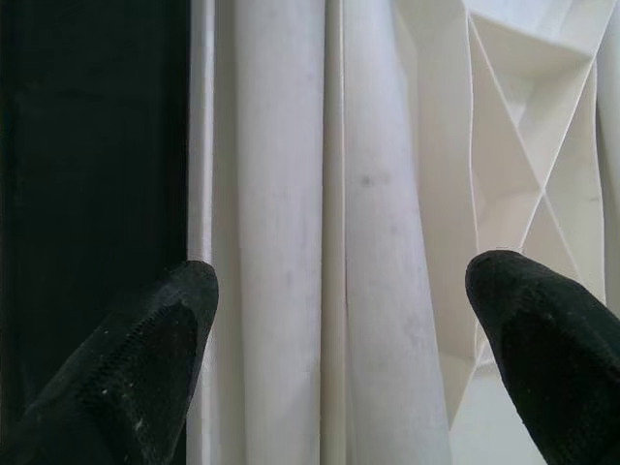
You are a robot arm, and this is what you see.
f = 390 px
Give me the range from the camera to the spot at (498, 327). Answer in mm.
83 millimetres.

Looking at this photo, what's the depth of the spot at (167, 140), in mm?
165 millimetres.

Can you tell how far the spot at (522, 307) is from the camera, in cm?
7.6 centimetres.

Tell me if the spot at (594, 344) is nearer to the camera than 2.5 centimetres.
No.

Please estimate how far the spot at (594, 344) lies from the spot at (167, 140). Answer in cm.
15.7 centimetres.

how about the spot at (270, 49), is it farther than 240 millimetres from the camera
No.

